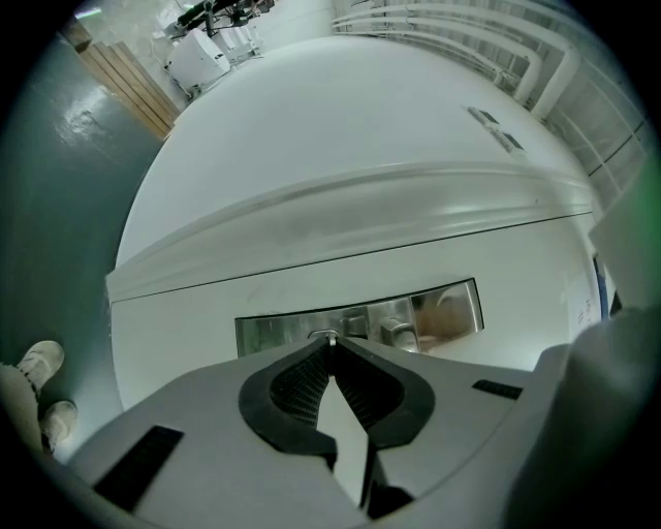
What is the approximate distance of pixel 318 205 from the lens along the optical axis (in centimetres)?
19.3

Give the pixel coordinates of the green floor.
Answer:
(52,187)

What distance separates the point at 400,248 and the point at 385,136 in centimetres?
22.0

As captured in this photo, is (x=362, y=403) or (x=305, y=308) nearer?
(x=362, y=403)

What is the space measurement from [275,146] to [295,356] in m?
0.361

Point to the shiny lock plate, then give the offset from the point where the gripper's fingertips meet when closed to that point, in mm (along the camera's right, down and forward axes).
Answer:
[444,309], offset (127, 1, 46)

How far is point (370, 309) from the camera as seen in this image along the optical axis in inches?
6.49

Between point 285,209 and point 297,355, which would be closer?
point 297,355

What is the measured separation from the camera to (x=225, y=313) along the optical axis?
7.81 inches

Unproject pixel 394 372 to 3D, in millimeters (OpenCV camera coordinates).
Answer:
(28, 48, 57)

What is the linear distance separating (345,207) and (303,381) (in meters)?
0.183

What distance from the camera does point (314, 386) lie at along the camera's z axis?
3.25 inches

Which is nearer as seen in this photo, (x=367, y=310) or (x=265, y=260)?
(x=367, y=310)

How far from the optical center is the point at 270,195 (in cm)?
20.4

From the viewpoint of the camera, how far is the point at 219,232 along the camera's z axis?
0.694ft

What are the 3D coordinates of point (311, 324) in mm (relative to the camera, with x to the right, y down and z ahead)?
(-21, 71, 172)

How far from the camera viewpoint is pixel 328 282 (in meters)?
0.189

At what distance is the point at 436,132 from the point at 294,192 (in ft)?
1.036

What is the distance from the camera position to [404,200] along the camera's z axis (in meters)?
0.182
